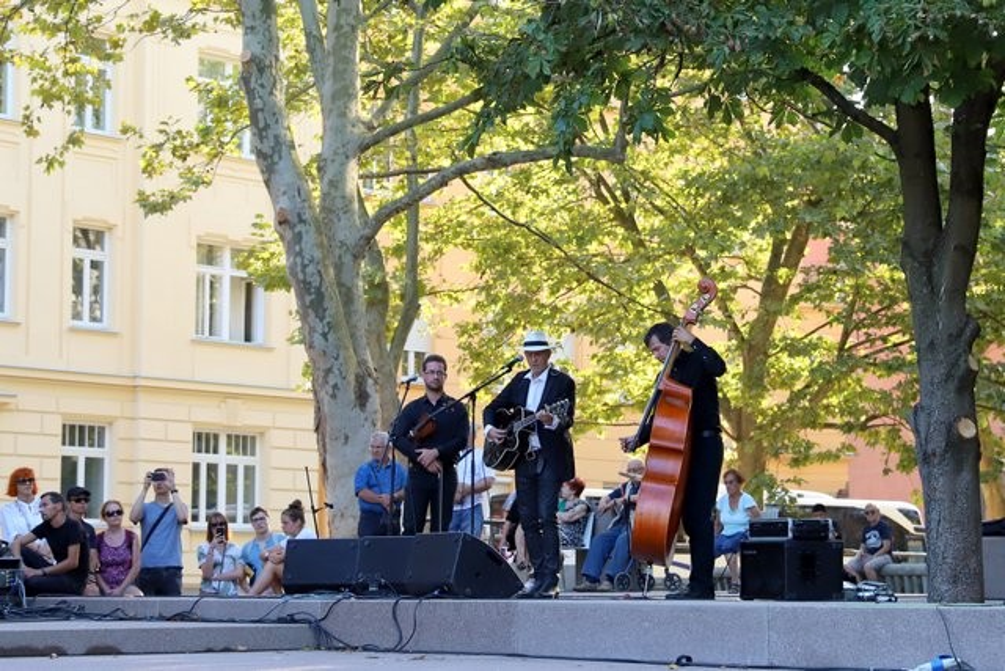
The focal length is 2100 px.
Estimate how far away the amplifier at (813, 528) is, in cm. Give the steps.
Edges: (790, 529), (835, 529)
Physical size: about 28.0 cm
Size in pixels = 835 - 790 = 45 px
Depth = focal length * physical size / size in pixels = 2100 * 28.0 / 45 = 1306.7 cm
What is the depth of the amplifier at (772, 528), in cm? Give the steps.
Edges: (748, 530), (791, 530)
Physical size: about 26.8 cm
Size in pixels = 791 - 748 = 43 px
Depth = focal length * physical size / size in pixels = 2100 * 26.8 / 43 = 1308.8 cm
